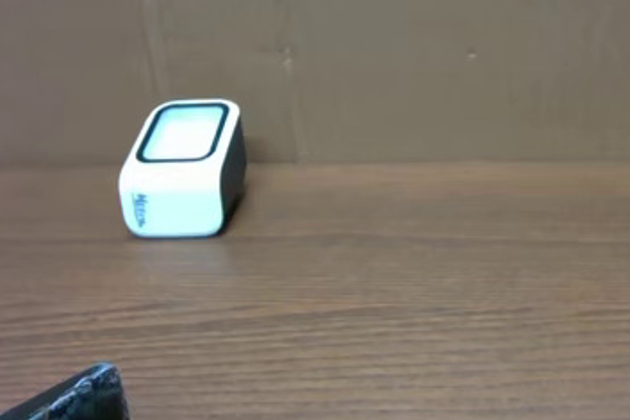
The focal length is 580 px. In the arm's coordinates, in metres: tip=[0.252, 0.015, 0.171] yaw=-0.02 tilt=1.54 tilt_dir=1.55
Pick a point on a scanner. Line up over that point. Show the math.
Scanner: pixel (182, 172)
Where the gripper would land: below the image
Error right in the image ~ -0.197 m
Error up in the image ~ 0.378 m
Image right, in the arm's axes = (cos(yaw), sin(yaw)) = (cos(-0.02), sin(-0.02)) = (1.000, -0.020)
Image up, in the arm's axes = (-sin(yaw), cos(yaw)) = (0.020, 1.000)
Move = error right * image right + error up * image up = -0.197 * (1.000, -0.020) + 0.378 * (0.020, 1.000) = (-0.189, 0.382) m
Target = tip + move = (0.252, 0.015) + (-0.189, 0.382) = (0.063, 0.397) m
Length of the move = sqrt((-0.189)**2 + 0.382**2) = 0.426 m
Lined up to begin with (within 0.02 m)? 0.426 >= 0.02, so no
